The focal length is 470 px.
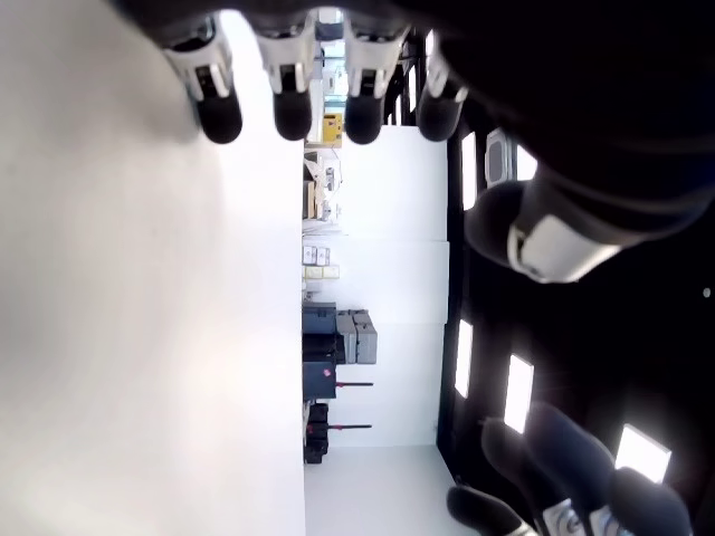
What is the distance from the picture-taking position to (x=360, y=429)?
4510 millimetres

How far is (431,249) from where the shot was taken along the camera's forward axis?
419.4 cm

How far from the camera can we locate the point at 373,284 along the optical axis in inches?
167.42

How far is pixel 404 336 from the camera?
169.68 inches
